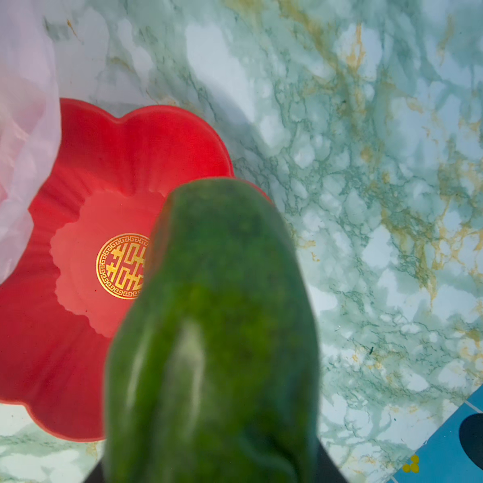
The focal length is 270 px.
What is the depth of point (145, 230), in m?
0.243
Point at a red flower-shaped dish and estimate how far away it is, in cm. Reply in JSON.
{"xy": [25, 353], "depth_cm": 21.7}
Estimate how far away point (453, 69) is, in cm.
27.5
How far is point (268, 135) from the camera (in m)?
0.249
